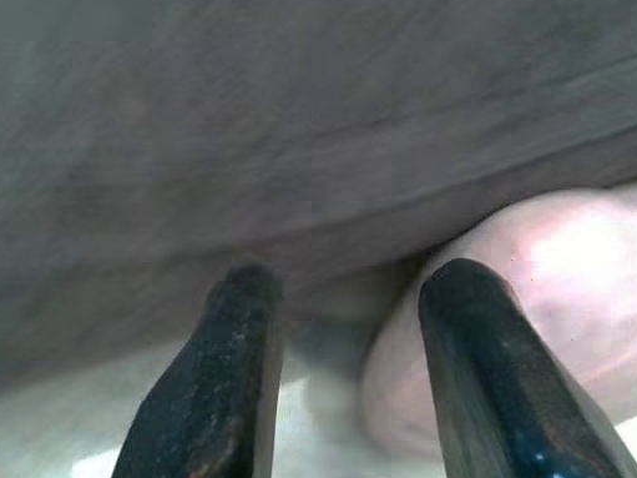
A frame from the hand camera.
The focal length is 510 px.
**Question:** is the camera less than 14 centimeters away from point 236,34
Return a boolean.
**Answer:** false

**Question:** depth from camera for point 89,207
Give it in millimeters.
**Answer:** ~196 millimeters

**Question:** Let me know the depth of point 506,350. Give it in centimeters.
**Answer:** ~7 centimeters

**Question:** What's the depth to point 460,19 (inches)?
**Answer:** ~8 inches

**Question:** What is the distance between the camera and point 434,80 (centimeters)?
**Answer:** ~21 centimeters

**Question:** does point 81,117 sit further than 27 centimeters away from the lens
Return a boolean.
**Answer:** false

